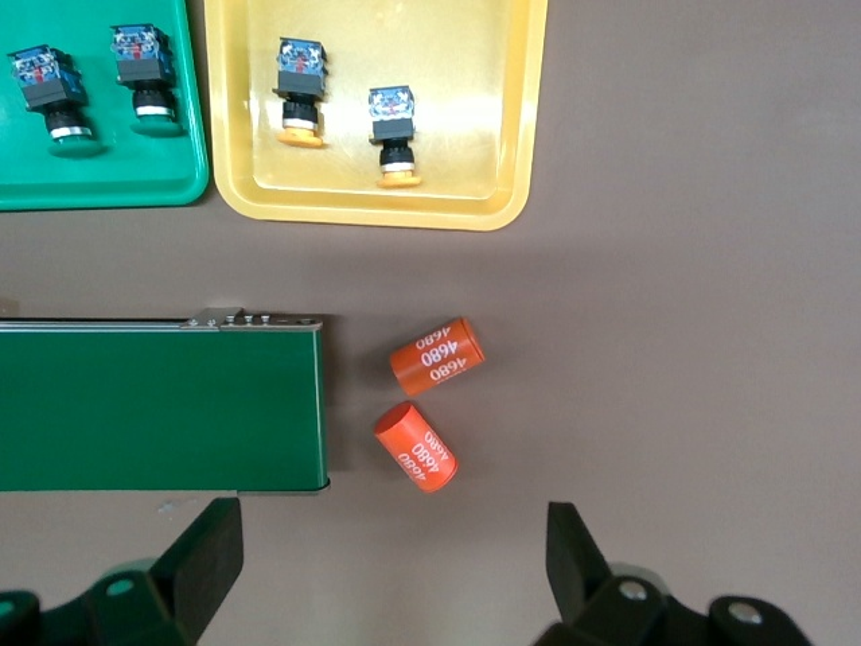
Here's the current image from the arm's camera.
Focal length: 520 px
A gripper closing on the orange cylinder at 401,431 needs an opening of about forty-five millimetres.
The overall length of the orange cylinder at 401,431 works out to ninety millimetres.
